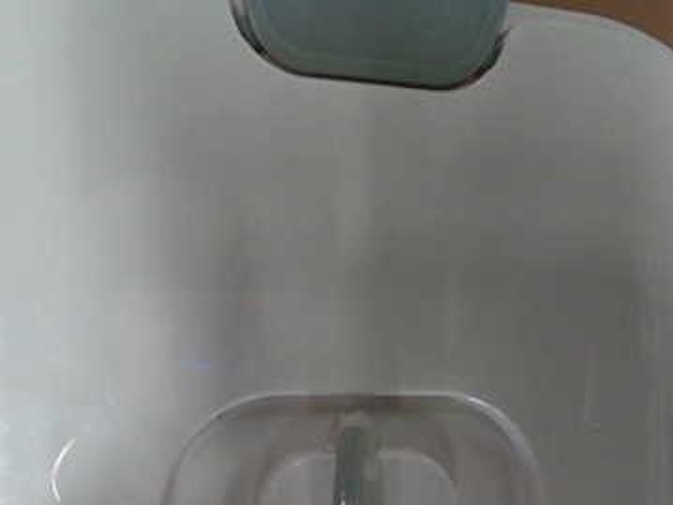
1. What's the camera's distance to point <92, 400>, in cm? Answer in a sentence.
Looking through the camera, point <92, 400> is about 19.8cm away.
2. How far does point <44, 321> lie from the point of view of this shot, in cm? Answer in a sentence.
Measured from the camera, point <44, 321> is 19.8cm away.
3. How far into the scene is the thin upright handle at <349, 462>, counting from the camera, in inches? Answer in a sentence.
Seen from the camera, the thin upright handle at <349, 462> lies at a depth of 7.0in.
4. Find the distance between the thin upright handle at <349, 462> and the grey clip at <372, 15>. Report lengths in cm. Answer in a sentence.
Between the thin upright handle at <349, 462> and the grey clip at <372, 15>, the distance is 11.9cm.
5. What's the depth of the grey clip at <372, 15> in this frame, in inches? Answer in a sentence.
Measured from the camera, the grey clip at <372, 15> is 8.0in away.
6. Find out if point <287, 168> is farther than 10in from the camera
No
